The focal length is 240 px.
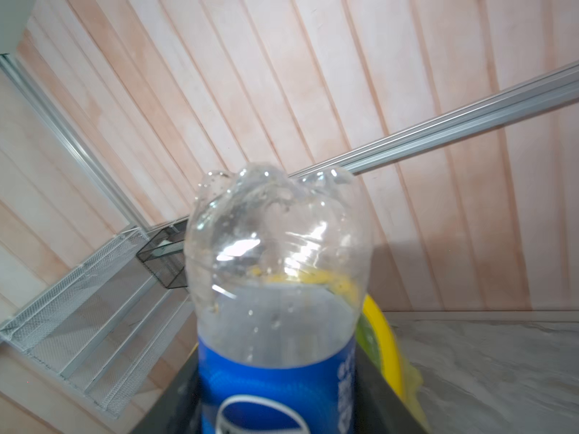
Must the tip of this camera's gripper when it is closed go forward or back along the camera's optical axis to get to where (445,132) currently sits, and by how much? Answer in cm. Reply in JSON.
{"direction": "forward", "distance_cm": 25.5}

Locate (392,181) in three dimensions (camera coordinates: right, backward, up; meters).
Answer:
(0.186, -0.457, 0.062)

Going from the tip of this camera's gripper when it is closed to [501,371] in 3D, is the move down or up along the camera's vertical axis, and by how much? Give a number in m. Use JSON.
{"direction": "down", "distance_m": 0.188}

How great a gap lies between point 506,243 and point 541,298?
0.420 ft

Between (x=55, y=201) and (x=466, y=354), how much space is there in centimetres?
99.5

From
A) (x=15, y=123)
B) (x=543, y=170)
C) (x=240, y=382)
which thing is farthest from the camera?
(x=15, y=123)

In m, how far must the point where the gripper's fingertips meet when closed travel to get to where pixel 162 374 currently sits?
0.91

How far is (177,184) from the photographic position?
661 mm

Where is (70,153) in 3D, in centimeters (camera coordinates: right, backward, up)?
(-62.4, -65.4, 17.0)

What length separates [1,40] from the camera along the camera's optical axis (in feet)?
1.69

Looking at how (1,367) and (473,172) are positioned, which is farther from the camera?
(1,367)

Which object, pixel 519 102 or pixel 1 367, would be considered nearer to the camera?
pixel 519 102

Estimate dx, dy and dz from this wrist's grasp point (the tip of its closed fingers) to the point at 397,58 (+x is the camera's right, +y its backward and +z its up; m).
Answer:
(0.162, -0.263, 0.264)

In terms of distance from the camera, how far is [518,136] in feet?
1.18

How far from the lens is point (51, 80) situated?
2.003 ft

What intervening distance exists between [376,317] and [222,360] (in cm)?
22.6

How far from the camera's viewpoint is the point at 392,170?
44.7 centimetres

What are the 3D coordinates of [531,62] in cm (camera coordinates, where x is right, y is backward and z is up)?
(29.6, -31.5, 17.8)

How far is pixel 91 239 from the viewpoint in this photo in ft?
2.18

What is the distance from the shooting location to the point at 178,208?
704 millimetres

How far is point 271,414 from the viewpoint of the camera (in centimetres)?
6.1

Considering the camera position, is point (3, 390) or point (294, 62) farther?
point (3, 390)

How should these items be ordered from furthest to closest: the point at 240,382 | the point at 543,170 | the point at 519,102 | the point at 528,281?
the point at 528,281 → the point at 543,170 → the point at 519,102 → the point at 240,382

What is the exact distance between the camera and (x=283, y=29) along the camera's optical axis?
0.39m

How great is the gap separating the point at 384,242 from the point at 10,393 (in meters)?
0.87

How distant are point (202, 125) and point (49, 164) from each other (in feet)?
1.50

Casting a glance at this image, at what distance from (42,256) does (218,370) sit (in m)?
0.79
